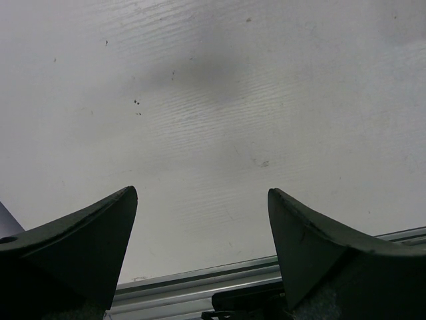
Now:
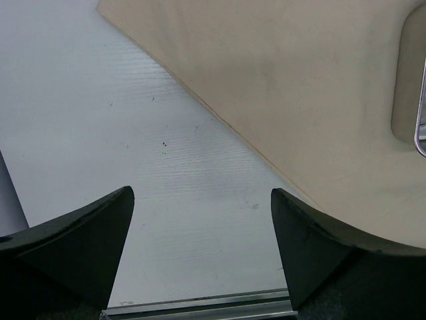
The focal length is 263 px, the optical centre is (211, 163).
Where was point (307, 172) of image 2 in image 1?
[329, 112]
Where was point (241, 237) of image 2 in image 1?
[252, 201]
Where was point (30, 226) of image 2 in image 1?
[15, 216]
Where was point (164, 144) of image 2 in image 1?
[136, 102]
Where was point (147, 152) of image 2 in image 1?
[118, 115]
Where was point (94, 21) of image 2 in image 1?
out of view
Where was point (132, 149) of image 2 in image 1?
[99, 115]
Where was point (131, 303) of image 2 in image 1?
[144, 277]
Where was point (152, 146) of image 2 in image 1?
[121, 107]
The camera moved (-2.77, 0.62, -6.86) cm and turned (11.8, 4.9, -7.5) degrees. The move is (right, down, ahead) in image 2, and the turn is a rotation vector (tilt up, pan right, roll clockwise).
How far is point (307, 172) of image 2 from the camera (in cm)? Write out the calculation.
Match in image 1: (329, 112)
Lens distortion: small
With the camera's turn undone = (329, 112) rotated by (-11.8, -4.9, 7.5) degrees = (304, 181)
Disparity in y = 181 - 172 = 9 px, too small to triangulate
Depth by eye ≈ 31.6 cm
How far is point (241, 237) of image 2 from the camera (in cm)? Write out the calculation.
Match in image 1: (252, 201)
Lens distortion: small
With the camera's turn undone = (252, 201) rotated by (-11.8, -4.9, 7.5) degrees = (222, 262)
Disparity in y = 262 - 237 = 25 px
Pixels from centre = 262 - 163 = 99 px
Depth = (focal length · move down - pixels from centre · move ahead) / disparity = (263 · 0.62 - 99 · (-6.86)) / 25 = (163.06 - (-679.14)) / 25 = 842.2 / 25 = 33.7 cm
